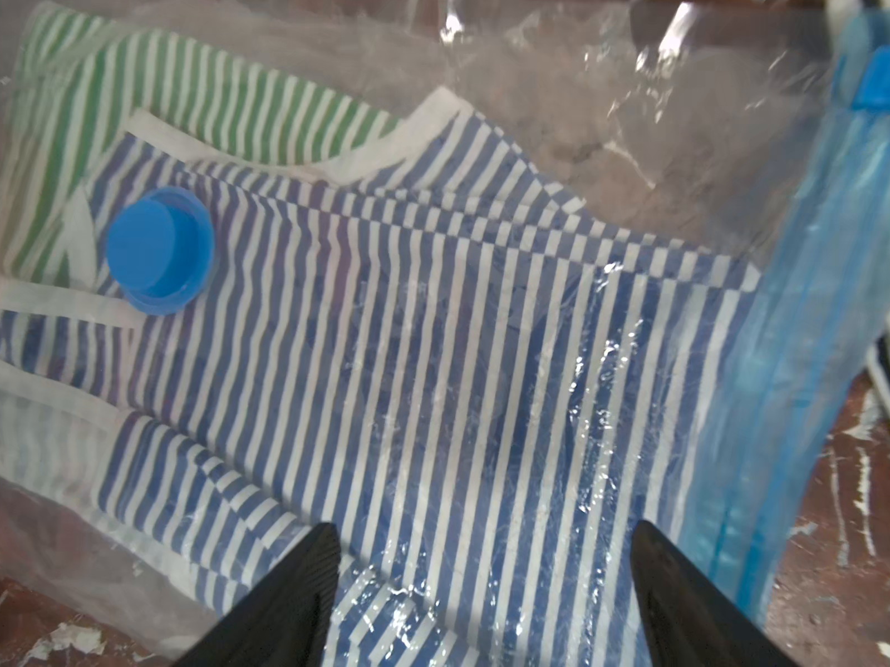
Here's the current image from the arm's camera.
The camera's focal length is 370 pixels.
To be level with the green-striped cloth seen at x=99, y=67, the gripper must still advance 17.2 centimetres.
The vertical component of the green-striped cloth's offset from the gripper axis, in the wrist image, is 11.5 centimetres up.
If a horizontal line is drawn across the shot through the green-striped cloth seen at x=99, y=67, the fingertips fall below it.
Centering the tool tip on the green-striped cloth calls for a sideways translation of 20.1 centimetres to the left.
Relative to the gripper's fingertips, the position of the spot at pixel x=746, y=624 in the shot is lower.
